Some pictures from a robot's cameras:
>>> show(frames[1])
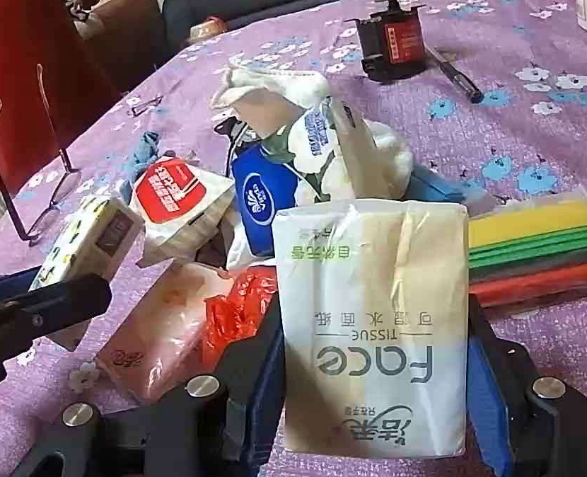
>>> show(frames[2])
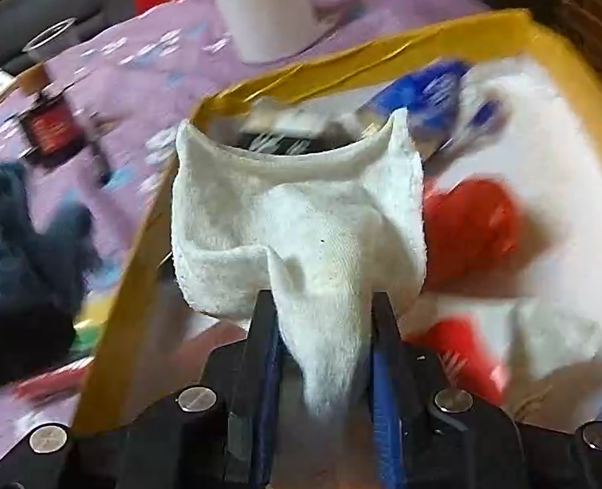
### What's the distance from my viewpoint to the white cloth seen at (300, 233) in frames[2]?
approx. 126 millimeters

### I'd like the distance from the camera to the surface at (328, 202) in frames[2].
approx. 137 millimeters

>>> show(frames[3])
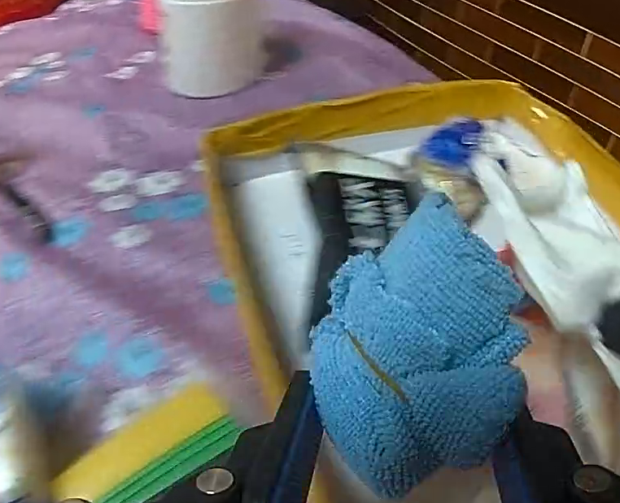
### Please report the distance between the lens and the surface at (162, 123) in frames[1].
approx. 476 millimeters

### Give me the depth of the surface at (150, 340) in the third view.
approx. 231 millimeters

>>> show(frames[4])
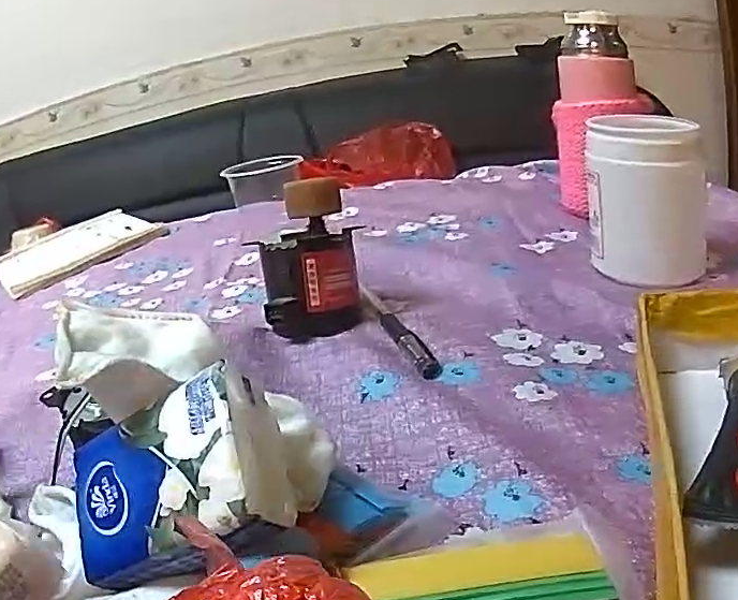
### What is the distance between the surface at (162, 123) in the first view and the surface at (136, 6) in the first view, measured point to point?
approx. 1568 millimeters

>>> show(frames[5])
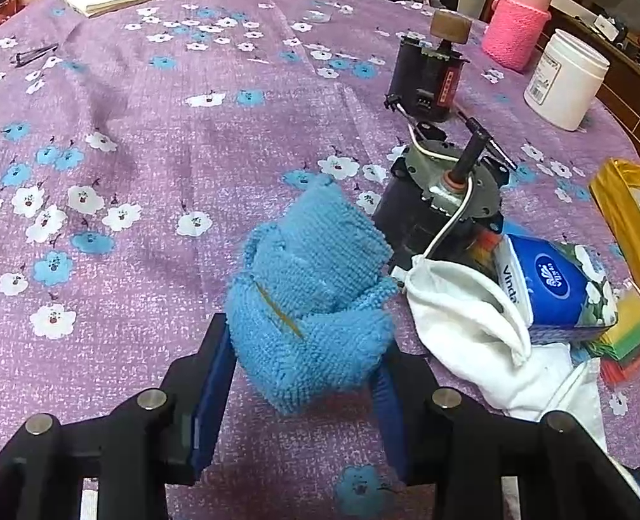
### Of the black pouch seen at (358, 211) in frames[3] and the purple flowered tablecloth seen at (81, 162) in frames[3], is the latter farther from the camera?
yes

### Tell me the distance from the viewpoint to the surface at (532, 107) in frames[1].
approx. 259 millimeters

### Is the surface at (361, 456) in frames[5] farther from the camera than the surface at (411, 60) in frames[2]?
no

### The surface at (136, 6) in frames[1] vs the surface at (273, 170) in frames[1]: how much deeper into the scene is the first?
approx. 1449 millimeters

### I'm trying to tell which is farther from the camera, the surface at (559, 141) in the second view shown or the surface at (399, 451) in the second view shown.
the surface at (559, 141) in the second view shown

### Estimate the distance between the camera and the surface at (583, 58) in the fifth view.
approx. 326 millimeters

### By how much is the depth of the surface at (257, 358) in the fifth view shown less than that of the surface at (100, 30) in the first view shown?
1384 millimeters

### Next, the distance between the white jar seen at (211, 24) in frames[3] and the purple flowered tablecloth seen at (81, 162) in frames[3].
approx. 139 millimeters

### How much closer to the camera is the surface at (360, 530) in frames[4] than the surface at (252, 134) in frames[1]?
38 millimeters

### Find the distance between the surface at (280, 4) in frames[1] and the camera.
approx. 1450 millimeters

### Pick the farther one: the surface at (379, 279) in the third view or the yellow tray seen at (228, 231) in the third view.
the yellow tray seen at (228, 231) in the third view

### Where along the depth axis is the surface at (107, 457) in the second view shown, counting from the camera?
approx. 73 millimeters

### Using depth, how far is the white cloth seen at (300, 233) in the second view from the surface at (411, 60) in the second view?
approx. 210 millimeters

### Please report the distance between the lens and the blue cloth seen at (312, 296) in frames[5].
approx. 95 millimeters

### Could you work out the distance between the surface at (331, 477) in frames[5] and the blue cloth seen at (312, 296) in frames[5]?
approx. 87 millimeters

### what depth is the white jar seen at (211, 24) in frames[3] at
approx. 348 millimeters

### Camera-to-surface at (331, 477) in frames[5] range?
approx. 136 millimeters

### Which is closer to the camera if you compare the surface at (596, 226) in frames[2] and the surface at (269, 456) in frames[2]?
the surface at (269, 456) in frames[2]

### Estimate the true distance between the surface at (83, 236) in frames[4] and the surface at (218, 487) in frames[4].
approx. 704 millimeters

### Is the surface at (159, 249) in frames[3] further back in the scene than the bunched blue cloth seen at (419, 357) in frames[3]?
yes

